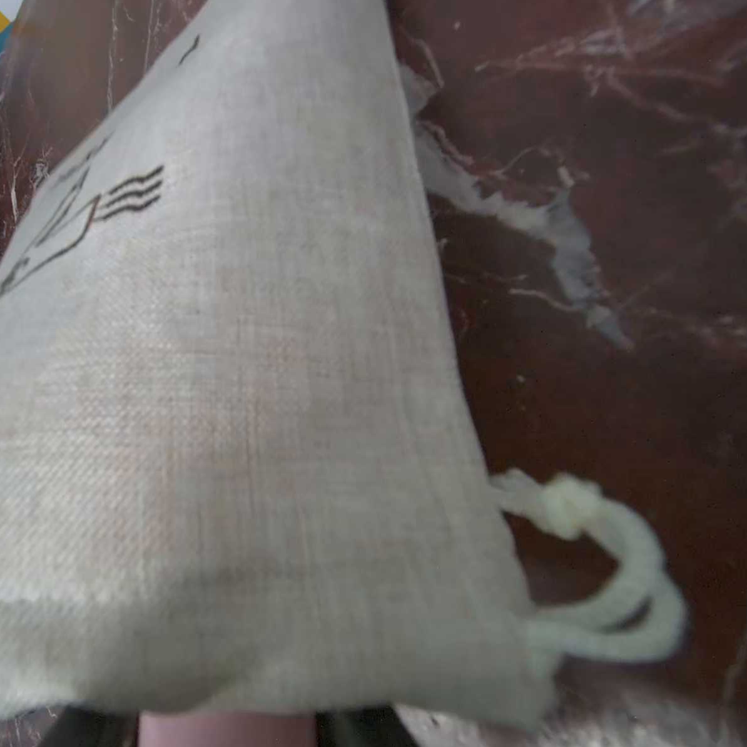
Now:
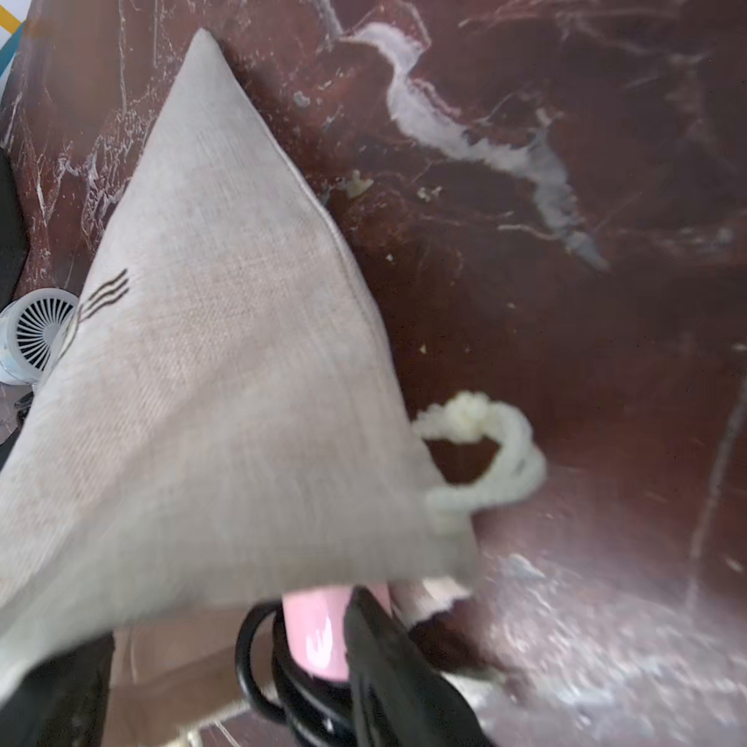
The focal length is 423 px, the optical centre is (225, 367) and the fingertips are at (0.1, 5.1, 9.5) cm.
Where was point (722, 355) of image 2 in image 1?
out of view
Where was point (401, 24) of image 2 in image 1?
[412, 61]
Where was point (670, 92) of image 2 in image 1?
[713, 164]
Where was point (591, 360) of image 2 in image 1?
[611, 452]
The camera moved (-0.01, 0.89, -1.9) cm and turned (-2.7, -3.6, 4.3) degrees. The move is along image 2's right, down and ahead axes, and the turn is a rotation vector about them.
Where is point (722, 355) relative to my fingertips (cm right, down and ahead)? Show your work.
Match in image 1: out of view, so can't triangulate
Depth by eye ≈ 9.6 cm
Right of the camera = (x - centre x) * depth / focal length = (722 - 225) * 9.6 / 423 = 11.3 cm
Down from the camera = (y - centre y) * depth / focal length = (355 - 367) * 9.6 / 423 = -0.3 cm
From the fingertips = (right, down, depth) - fingertips = (11.3, -0.3, 9.6) - (0.1, 5.1, 9.5) = (11.2, -5.4, 0.1) cm
Between the fingers? no
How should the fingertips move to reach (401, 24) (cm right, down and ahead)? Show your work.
Match in image 1: (412, 61)
Lens distortion: small
Corrected for the turn = (412, 61) rotated by (2.7, 3.6, -4.3) degrees = (426, 4)
Parallax in x = 426 - 401 = 25 px
Pixels from centre = 426 - 225 = 201 px
Depth = (focal length * move right - pixels from centre * move ahead) / parallax = (423 * (-0.01) - 201 * (-1.9)) / 25 = (-4.23 - (-381.9)) / 25 = 377.67 / 25 = 15.1 cm
Right of the camera ≈ 6.3 cm
Down from the camera ≈ -11.5 cm
From the fingertips = (right, down, depth) - fingertips = (6.3, -11.5, 15.1) - (0.1, 5.1, 9.5) = (6.2, -16.6, 5.6) cm
Between the fingers? no
